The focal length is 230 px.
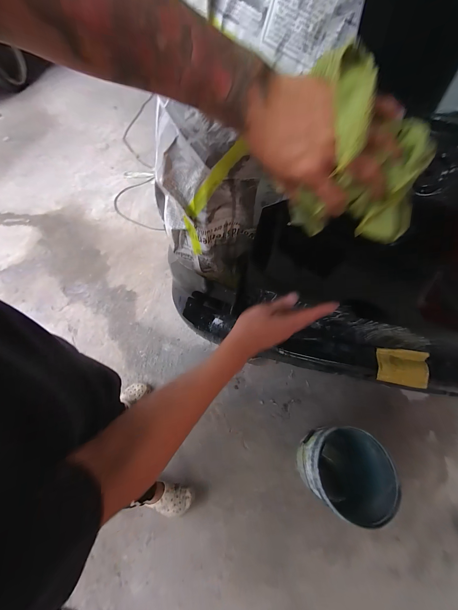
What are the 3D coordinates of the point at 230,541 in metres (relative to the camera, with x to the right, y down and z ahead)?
(0.007, 0.993, 0.971)

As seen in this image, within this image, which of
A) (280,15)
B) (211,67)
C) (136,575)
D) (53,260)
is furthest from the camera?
(53,260)

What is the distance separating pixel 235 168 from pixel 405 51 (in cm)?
19.0

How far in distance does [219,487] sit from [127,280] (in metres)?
1.253

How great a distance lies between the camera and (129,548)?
3.025ft

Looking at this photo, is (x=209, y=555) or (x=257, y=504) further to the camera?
(x=257, y=504)

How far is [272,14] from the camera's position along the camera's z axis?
22.4 cm

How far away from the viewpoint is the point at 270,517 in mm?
1014

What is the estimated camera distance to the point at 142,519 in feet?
3.297

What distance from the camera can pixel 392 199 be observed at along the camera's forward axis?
240 mm

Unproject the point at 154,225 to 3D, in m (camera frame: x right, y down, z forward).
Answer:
(-0.551, -0.586, 1.716)

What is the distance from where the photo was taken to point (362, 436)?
101.1 centimetres

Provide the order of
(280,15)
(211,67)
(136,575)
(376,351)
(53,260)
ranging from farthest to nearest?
1. (53,260)
2. (136,575)
3. (376,351)
4. (280,15)
5. (211,67)

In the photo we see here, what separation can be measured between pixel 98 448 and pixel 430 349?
2.498 ft

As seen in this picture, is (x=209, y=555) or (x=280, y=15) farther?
(x=209, y=555)

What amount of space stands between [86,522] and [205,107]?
15.94 inches

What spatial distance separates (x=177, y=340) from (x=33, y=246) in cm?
113.4

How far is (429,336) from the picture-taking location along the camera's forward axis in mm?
511

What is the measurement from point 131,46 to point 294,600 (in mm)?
1514

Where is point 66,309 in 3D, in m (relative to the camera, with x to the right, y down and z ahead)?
(-0.939, 0.028, 1.342)

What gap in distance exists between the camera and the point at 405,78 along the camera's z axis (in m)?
0.232

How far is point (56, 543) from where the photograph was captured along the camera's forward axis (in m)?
0.206

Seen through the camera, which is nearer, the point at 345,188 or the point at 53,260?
the point at 345,188
